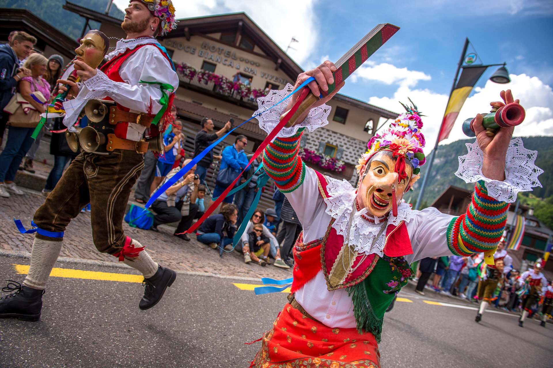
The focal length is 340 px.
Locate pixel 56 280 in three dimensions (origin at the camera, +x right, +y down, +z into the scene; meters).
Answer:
(-1.83, 0.80, 2.85)

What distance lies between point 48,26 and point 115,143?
15.9 meters

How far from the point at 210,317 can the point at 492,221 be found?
256 cm

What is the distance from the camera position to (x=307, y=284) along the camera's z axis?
1.84m

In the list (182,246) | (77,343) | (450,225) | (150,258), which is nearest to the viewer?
(450,225)

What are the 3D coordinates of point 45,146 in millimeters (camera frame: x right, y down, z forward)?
(-5655, -914, 8359)

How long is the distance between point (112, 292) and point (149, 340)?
761 mm

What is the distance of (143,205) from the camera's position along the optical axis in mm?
6621

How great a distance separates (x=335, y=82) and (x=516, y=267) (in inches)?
1591

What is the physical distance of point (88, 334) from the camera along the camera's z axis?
2.27m

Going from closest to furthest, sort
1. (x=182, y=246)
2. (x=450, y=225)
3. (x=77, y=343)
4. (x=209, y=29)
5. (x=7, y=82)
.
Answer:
(x=450, y=225), (x=77, y=343), (x=7, y=82), (x=182, y=246), (x=209, y=29)

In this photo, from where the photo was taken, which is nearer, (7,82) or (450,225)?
(450,225)

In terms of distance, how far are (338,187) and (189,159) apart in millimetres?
5598

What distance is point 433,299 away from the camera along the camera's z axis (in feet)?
31.9

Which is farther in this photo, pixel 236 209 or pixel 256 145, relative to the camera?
pixel 256 145

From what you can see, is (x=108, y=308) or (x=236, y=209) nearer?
(x=108, y=308)

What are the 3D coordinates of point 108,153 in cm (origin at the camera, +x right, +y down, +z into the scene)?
(-111, -20, 225)

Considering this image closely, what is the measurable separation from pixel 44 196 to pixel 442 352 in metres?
6.21

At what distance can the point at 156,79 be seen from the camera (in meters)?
2.25

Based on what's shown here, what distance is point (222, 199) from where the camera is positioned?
182 centimetres

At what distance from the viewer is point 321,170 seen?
64.3 ft

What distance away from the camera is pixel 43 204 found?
219cm

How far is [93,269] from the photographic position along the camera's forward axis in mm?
3307
